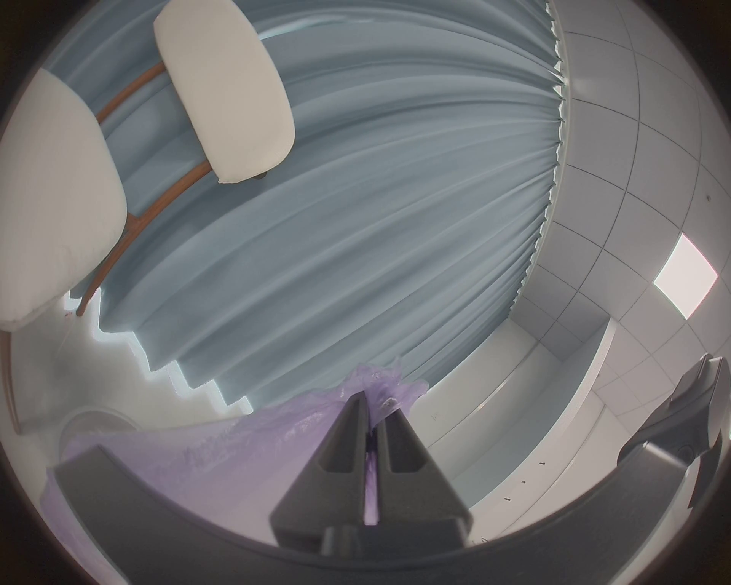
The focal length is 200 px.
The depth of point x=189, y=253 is 37.9cm.
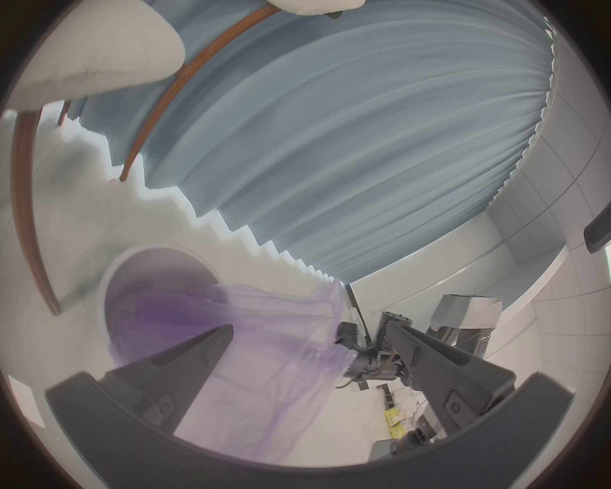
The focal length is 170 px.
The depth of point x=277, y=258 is 105.5cm.
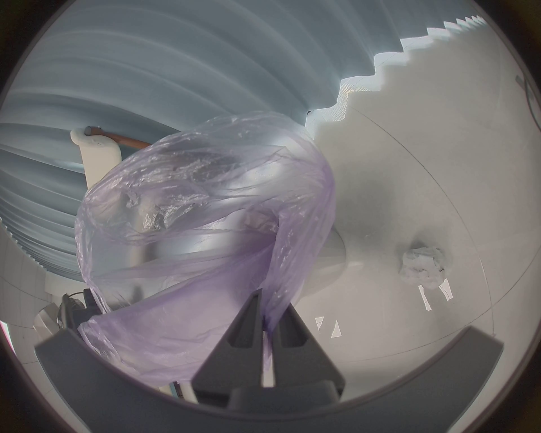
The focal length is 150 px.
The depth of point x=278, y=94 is 40.0cm.
